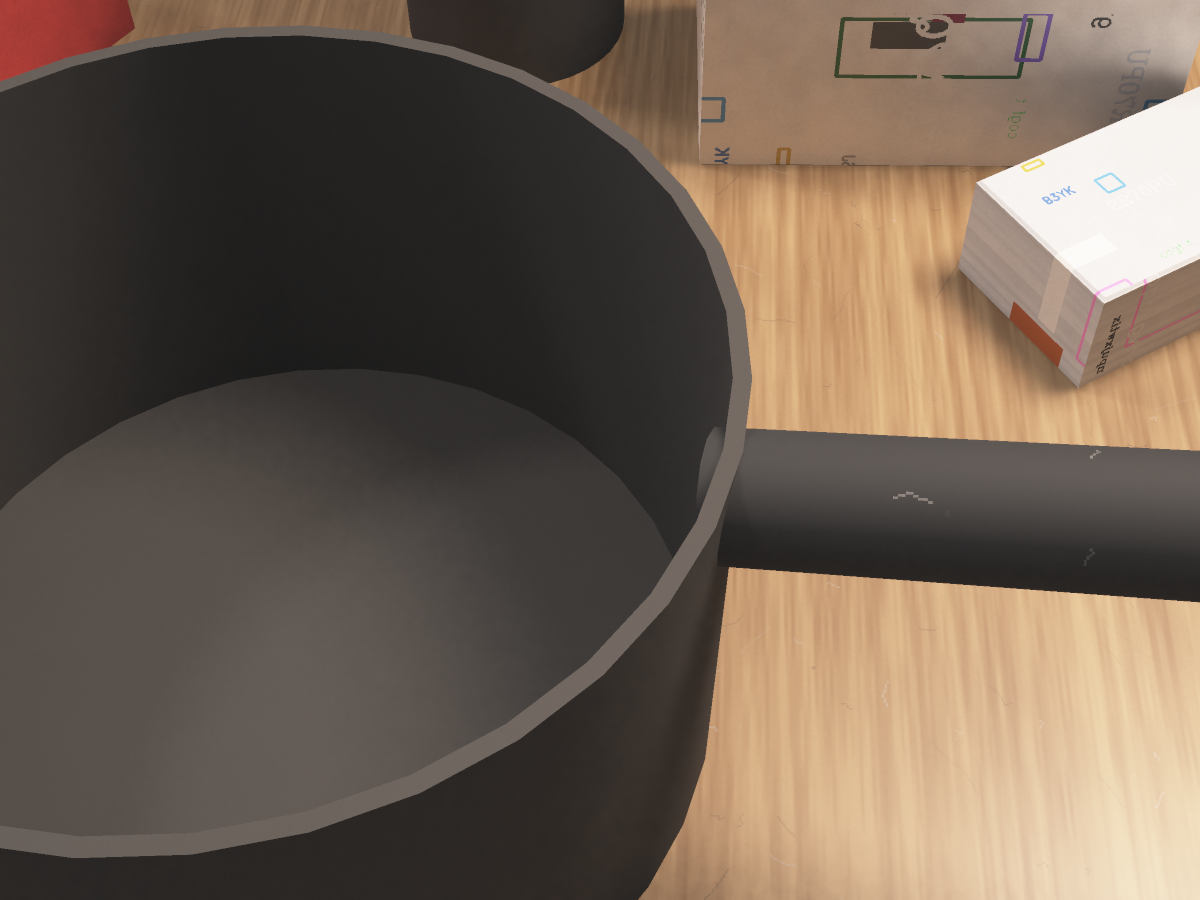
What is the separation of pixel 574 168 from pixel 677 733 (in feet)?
0.349

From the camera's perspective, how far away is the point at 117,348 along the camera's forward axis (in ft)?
1.199

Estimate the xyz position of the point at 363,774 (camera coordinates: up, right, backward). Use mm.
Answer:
(-62, -45, -324)

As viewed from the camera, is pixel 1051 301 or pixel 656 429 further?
pixel 1051 301

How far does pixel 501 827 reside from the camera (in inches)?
9.50

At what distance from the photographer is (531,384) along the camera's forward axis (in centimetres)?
37.3

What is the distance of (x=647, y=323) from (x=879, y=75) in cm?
12.8

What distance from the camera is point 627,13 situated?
477 mm

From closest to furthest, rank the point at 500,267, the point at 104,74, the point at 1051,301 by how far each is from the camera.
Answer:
the point at 104,74, the point at 500,267, the point at 1051,301

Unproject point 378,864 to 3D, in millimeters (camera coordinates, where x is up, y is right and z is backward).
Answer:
(-56, -30, -231)

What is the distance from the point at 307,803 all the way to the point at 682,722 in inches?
3.22

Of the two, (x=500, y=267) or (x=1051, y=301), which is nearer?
(x=500, y=267)

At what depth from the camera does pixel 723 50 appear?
1.339ft

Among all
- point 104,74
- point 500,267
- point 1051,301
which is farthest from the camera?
point 1051,301

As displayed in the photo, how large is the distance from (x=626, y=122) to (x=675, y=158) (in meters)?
0.019

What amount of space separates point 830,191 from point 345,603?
0.168 meters

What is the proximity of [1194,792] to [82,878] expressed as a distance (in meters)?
0.207

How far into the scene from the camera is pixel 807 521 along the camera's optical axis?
250 mm

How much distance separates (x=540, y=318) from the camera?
354 mm

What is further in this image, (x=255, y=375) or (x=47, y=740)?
(x=255, y=375)

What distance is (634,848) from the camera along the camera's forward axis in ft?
0.954

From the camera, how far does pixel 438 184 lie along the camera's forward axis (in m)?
0.341

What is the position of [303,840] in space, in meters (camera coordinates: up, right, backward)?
(-0.050, -0.038, -0.218)
